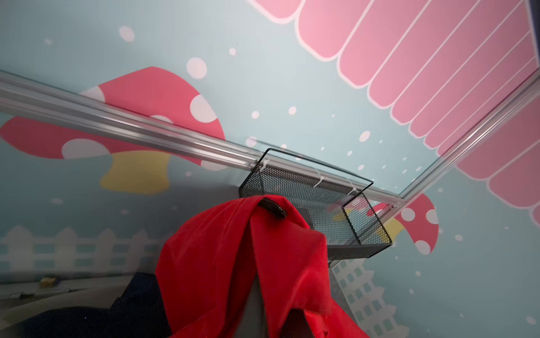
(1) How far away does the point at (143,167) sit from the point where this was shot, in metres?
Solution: Its depth is about 0.336 metres.
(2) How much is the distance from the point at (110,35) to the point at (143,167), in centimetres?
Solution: It's about 19.0 centimetres.
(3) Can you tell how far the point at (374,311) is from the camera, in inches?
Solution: The depth is 29.5 inches.
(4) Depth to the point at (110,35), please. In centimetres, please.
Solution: Close to 22.3 centimetres.
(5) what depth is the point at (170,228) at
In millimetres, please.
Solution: The camera is 452 millimetres from the point at (170,228).
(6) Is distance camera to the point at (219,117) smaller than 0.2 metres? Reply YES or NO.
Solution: NO
